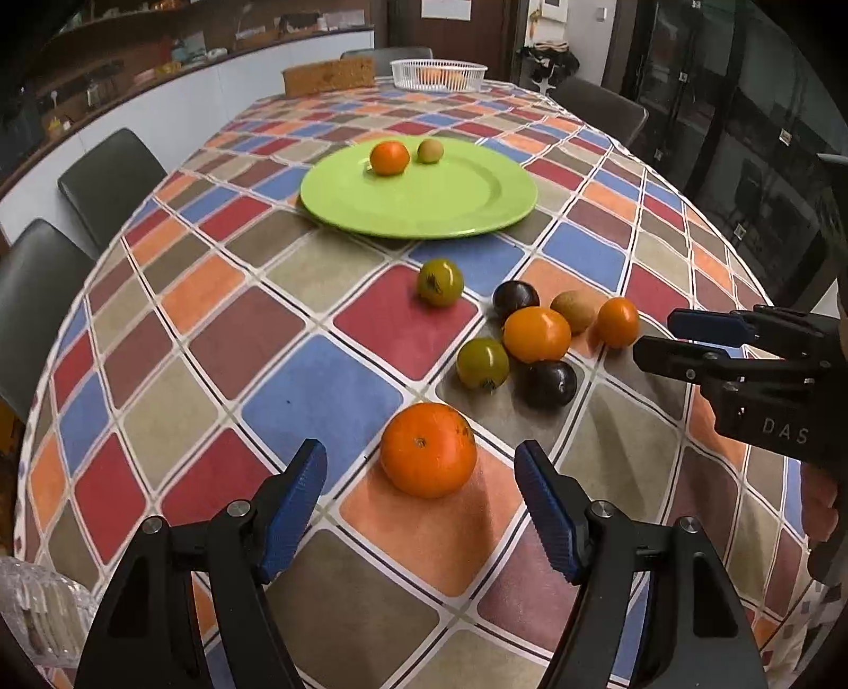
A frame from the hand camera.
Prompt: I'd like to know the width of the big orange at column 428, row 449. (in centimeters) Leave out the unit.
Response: 4.0

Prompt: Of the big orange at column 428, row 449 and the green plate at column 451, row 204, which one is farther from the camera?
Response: green plate

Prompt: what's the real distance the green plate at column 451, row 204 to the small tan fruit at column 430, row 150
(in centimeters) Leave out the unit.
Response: 9.5

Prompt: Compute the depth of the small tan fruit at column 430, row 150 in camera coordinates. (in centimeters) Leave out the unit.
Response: 29.7

